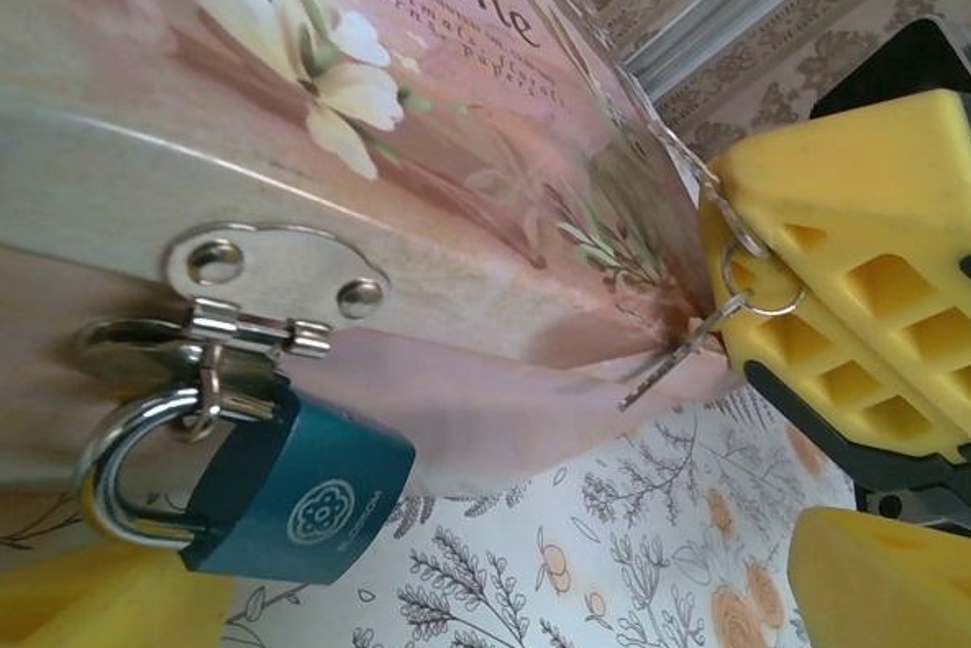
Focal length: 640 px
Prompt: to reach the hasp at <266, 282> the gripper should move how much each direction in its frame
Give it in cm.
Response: left by 2.6, up by 4.5, back by 0.9

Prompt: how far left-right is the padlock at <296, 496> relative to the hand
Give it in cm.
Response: left by 2.6

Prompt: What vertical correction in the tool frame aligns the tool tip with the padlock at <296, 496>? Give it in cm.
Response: up by 1.8

